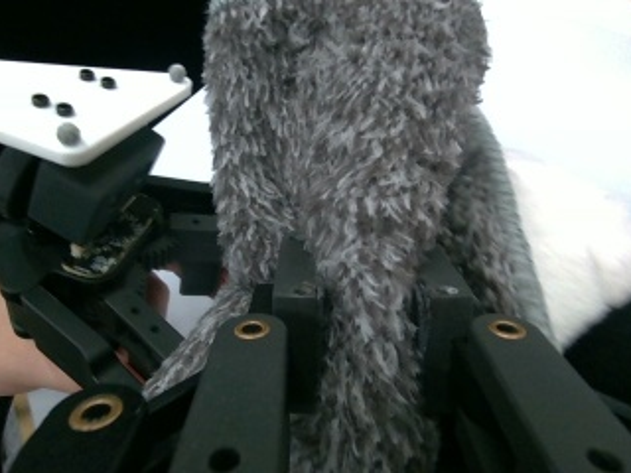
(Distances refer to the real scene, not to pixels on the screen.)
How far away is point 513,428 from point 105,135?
11.9cm

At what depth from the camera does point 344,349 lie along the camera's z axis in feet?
0.26

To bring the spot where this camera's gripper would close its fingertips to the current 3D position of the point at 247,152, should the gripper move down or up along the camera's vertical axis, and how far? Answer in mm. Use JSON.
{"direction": "up", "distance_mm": 25}

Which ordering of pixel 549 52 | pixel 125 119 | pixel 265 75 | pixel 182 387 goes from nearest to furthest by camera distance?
1. pixel 182 387
2. pixel 265 75
3. pixel 125 119
4. pixel 549 52

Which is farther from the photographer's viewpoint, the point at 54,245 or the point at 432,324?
the point at 54,245

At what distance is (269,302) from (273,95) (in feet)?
0.15

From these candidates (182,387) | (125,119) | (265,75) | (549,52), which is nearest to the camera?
(182,387)

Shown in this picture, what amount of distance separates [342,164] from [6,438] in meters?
0.34

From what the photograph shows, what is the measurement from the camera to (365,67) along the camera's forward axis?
84 millimetres

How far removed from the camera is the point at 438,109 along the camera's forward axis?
8.1cm

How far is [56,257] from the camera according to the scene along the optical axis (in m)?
0.15

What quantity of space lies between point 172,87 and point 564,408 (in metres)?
0.14

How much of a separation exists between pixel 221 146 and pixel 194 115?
0.35m

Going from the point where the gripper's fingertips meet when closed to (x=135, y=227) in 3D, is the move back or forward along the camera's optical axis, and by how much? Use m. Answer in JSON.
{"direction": "forward", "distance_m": 0.049}

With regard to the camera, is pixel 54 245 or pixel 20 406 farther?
pixel 20 406

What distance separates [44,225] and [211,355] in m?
0.10

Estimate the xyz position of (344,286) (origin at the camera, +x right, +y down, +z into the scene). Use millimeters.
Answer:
(5, 9, 80)

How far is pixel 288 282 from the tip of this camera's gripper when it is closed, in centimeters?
3.6

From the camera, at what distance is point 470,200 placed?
95 mm

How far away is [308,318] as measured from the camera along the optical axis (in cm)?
7.6

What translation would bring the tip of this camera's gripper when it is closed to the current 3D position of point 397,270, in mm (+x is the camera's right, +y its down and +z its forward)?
(5, 0, -34)

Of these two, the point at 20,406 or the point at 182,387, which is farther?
the point at 20,406

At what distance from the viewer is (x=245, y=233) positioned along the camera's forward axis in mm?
98

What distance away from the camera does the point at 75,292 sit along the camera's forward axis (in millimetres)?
146

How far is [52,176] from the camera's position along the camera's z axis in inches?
4.93

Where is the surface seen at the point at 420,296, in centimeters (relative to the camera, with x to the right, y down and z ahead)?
(1.9, 1.1, 7.7)

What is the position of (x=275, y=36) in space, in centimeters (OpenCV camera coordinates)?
(-0.9, -4.3, 9.1)
